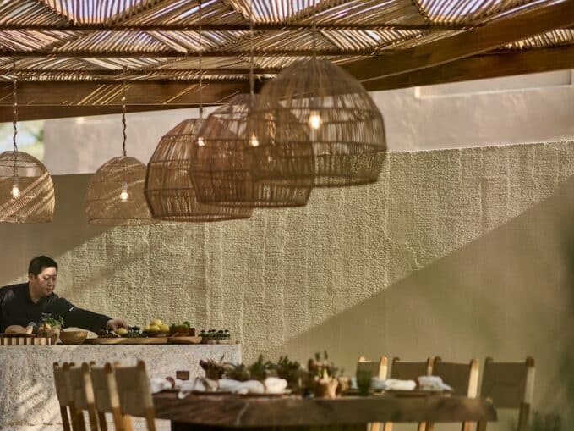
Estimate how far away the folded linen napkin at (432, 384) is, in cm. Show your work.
Endpoints: (417, 383), (451, 386)
Real size ≈ 14.0 cm
Size in pixels = √((451 − 417)² + (386 − 383)²) = 34 px
Focal length ≈ 1990 px
Depth = focal length × real size / size in pixels = 1990 × 14.0 / 34 = 819.4 cm
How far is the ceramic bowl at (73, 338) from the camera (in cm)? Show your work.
Endpoints: (59, 336), (87, 336)
Real size ≈ 17.1 cm
Size in pixels = 87 − 59 = 28 px
Depth = focal length × real size / size in pixels = 1990 × 17.1 / 28 = 1215.3 cm
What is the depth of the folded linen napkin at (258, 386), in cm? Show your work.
Endpoints: (237, 386), (287, 386)
Real size ≈ 20.7 cm
Size in pixels = 287 − 237 = 50 px
Depth = focal length × real size / size in pixels = 1990 × 20.7 / 50 = 823.9 cm
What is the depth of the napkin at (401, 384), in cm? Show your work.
Endpoints: (386, 384), (416, 385)
Real size ≈ 12.6 cm
Size in pixels = √((416 − 386)² + (385 − 384)²) = 30 px
Depth = focal length × real size / size in pixels = 1990 × 12.6 / 30 = 835.8 cm
